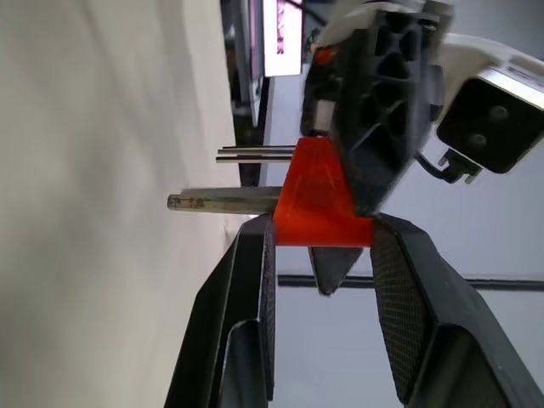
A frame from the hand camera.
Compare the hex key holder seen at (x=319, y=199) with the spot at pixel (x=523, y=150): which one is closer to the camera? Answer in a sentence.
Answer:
That would be the hex key holder seen at (x=319, y=199).
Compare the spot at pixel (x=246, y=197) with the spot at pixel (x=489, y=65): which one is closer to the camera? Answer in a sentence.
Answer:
That would be the spot at pixel (x=246, y=197).
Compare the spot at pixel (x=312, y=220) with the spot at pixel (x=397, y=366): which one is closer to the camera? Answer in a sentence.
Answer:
That would be the spot at pixel (x=397, y=366).
